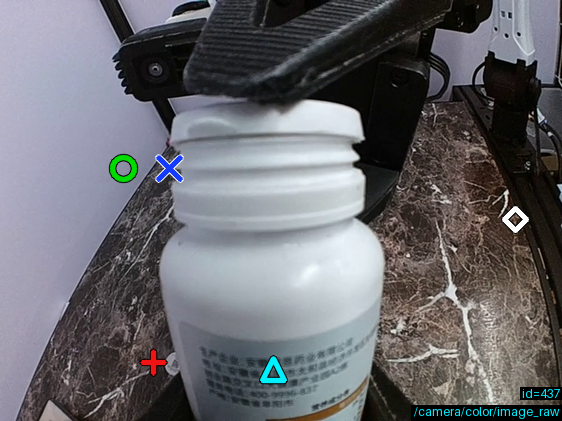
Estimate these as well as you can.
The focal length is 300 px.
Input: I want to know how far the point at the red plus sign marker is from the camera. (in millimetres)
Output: 323 mm
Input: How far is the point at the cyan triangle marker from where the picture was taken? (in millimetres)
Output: 49 mm
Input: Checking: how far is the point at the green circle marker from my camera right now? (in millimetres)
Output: 642 mm
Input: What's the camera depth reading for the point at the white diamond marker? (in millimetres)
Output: 295 mm
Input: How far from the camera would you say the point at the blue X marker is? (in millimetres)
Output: 655 mm
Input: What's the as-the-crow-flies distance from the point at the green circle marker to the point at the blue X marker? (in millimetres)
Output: 117 mm
